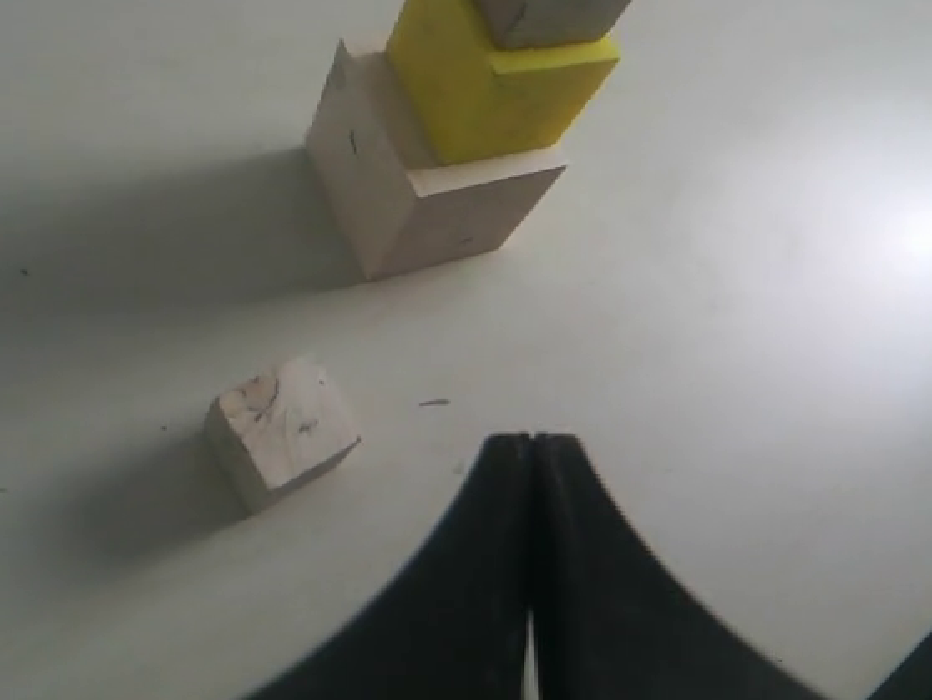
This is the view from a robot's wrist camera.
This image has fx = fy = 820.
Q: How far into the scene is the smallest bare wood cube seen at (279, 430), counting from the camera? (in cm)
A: 29.8 cm
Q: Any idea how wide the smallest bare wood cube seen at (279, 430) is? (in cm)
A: 5.2 cm
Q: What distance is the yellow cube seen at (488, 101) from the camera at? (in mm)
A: 302 mm
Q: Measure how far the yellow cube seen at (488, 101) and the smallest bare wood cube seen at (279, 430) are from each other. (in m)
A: 0.142 m
